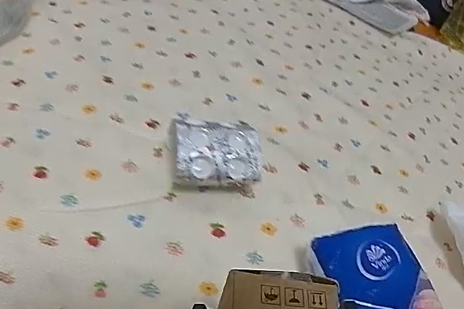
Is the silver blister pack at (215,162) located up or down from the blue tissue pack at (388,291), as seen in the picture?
up

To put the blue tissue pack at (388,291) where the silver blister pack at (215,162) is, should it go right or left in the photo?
left

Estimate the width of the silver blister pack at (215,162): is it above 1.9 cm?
yes

